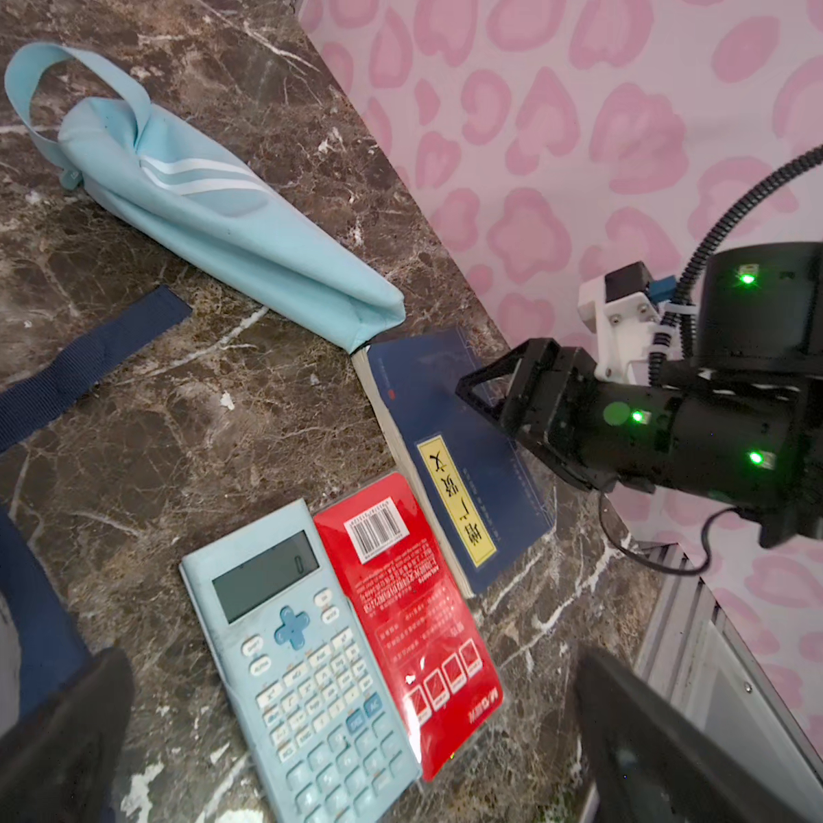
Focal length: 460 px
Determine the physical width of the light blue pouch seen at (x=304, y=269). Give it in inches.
2.9
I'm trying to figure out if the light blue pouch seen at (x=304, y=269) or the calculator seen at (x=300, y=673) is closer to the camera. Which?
calculator
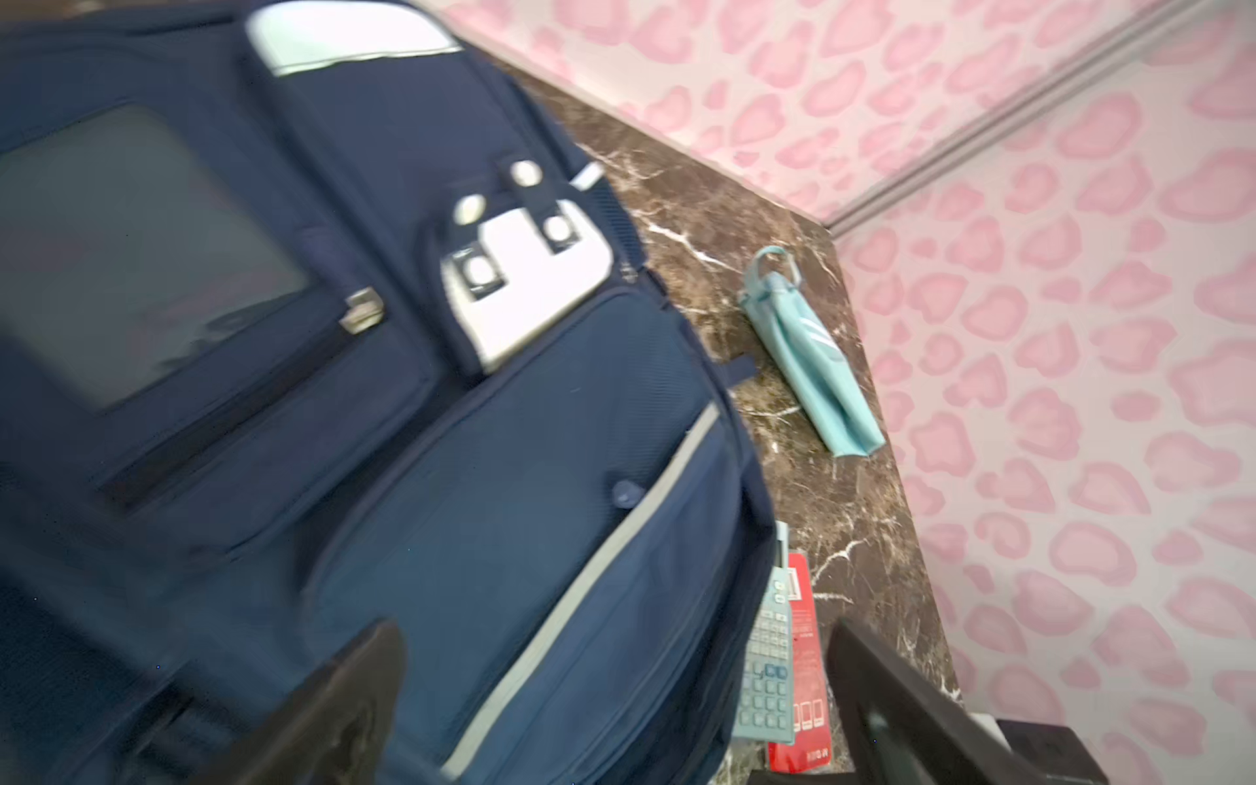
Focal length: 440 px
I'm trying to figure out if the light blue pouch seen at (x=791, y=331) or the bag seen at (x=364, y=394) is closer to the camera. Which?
bag
